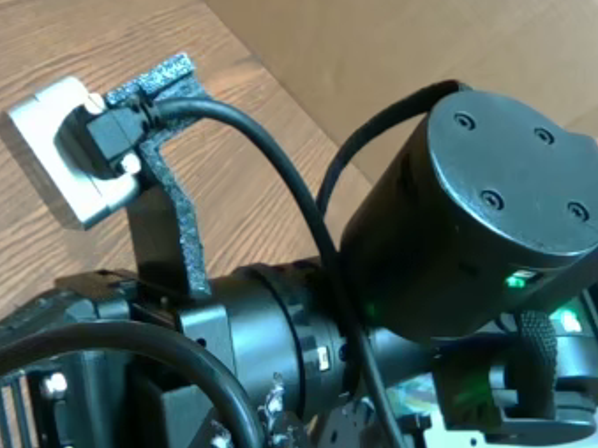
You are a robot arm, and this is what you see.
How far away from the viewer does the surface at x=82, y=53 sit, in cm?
67.3
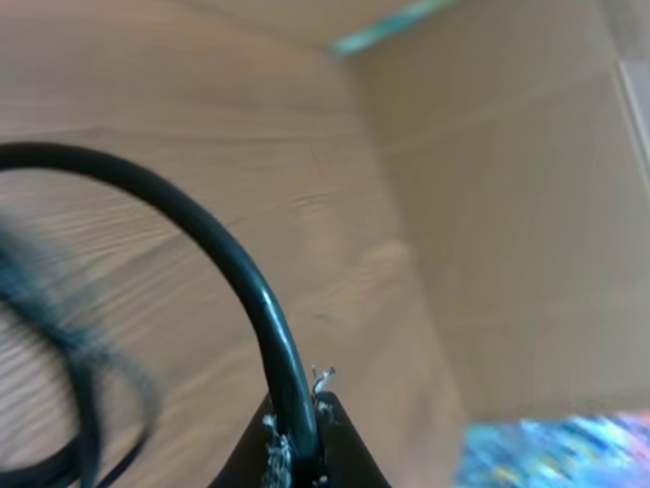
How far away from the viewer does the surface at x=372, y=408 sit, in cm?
63.8
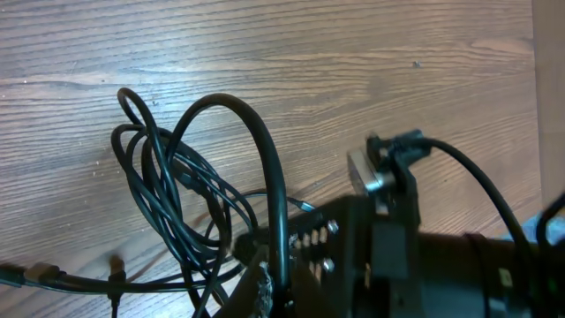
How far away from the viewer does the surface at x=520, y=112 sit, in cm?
65.5
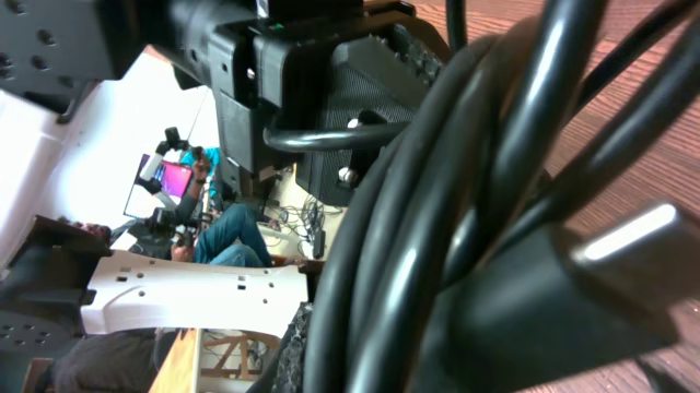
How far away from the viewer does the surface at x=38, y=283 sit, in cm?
28.3
